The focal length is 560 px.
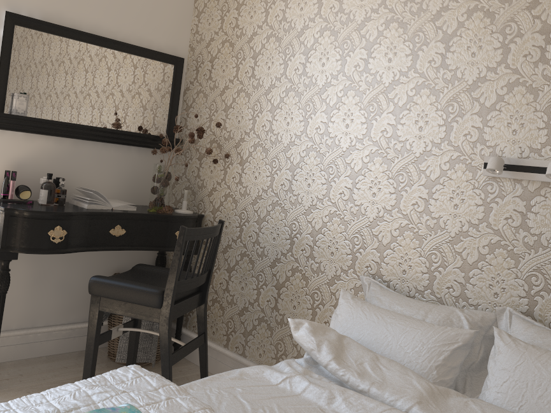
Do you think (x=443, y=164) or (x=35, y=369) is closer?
(x=443, y=164)

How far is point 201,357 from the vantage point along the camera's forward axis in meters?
2.70

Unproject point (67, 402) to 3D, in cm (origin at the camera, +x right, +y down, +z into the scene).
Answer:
(-49, 46, 134)

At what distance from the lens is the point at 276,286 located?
2.78 meters

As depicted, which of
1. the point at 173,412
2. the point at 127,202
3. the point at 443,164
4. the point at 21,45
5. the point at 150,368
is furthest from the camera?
the point at 127,202

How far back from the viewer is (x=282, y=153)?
2786mm

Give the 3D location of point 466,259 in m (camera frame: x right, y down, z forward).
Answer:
(0.70, 0.19, 2.11)

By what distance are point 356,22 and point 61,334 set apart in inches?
87.6

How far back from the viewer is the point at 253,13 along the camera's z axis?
2980 mm

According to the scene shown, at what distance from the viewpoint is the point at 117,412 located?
113cm

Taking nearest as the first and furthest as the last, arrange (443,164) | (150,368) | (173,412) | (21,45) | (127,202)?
(173,412), (443,164), (21,45), (150,368), (127,202)

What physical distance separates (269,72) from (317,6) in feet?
1.38

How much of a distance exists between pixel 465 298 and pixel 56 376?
1949 millimetres

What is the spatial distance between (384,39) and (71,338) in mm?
2262

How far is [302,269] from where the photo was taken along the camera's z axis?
2.67 metres

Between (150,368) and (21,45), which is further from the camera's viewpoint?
(150,368)

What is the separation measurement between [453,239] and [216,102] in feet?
5.28

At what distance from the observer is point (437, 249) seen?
2188mm

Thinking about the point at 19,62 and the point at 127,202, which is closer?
the point at 19,62

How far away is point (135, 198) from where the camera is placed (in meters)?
3.28

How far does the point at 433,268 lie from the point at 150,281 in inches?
47.4

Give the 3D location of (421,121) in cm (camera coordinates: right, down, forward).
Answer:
(58, -34, 225)

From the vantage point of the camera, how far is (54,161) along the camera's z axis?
2.90 m
